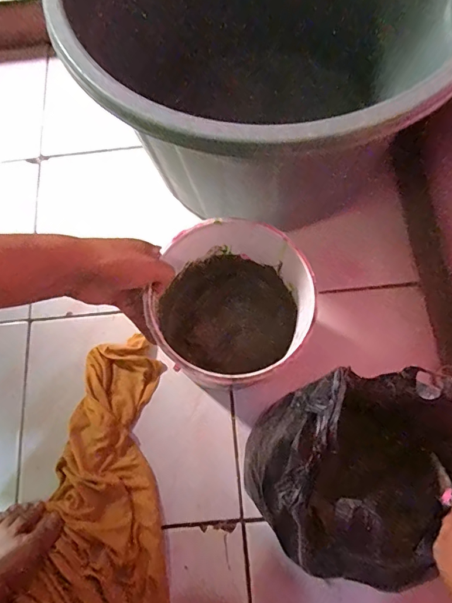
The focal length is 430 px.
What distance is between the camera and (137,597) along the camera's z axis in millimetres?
531

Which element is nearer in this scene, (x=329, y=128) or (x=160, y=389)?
(x=329, y=128)

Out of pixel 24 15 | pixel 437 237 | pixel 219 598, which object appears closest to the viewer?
pixel 219 598

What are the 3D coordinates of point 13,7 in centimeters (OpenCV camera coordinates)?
(-41.4, -57.3, 83.1)

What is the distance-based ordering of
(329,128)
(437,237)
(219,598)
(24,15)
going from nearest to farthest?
(329,128)
(219,598)
(437,237)
(24,15)

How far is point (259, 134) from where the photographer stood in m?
0.390

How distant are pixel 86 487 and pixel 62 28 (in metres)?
0.545

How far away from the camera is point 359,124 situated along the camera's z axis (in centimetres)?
38.5

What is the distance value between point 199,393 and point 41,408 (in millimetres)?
247

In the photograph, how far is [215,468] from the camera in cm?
58.7

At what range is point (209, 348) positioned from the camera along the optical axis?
59.5 centimetres

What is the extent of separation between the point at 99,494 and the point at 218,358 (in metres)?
0.237

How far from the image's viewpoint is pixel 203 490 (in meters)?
0.574

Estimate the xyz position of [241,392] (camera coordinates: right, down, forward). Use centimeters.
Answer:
(2.2, 13.0, 60.8)

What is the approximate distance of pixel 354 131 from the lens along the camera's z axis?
0.389m

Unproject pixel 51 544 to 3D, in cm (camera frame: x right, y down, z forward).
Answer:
(-22.2, 30.9, 54.3)

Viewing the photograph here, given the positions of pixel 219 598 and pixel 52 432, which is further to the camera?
pixel 52 432

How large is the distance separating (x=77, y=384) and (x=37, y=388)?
0.058 m

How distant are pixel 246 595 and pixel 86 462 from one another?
0.264 metres

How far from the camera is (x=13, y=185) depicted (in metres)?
1.004

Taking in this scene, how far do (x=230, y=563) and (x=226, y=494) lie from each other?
0.081 meters

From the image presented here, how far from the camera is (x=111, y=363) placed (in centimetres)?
61.4

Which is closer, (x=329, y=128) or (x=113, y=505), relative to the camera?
(x=329, y=128)
